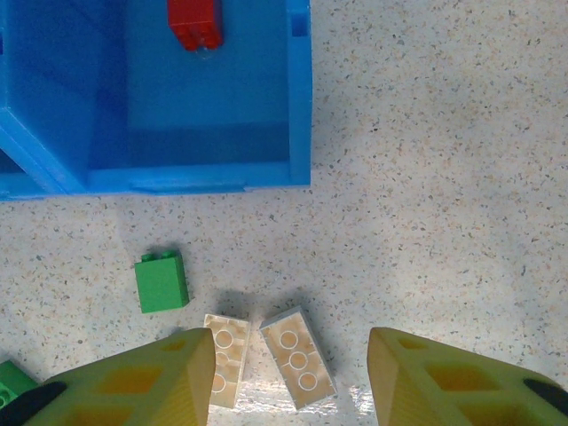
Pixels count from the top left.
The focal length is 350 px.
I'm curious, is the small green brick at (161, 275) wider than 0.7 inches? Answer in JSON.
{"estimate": true}
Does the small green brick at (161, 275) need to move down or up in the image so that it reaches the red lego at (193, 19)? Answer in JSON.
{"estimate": "up"}
